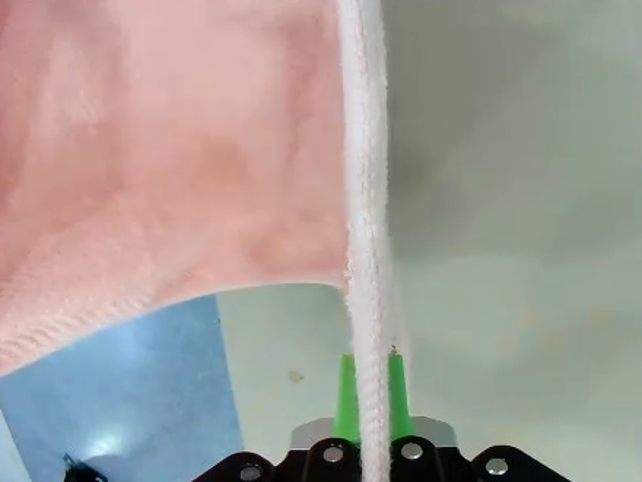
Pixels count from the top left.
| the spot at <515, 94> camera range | 0.45 m |
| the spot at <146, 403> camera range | 2.15 m |
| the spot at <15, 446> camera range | 2.97 m |
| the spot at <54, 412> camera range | 2.55 m |
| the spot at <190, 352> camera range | 1.94 m |
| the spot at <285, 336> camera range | 0.63 m |
